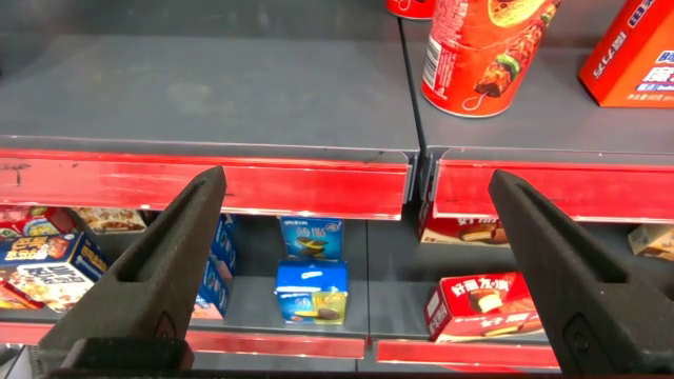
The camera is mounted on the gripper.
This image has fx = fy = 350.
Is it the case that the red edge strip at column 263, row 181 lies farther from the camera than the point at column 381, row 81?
No
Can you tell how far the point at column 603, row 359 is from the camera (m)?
Approximately 0.070 metres
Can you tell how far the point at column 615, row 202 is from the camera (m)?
Approximately 0.222 metres
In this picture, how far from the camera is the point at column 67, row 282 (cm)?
Approximately 49.2 centimetres
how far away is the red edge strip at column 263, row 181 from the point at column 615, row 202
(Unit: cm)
Approximately 22.9 centimetres
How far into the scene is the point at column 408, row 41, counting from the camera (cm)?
Approximately 30.5 centimetres
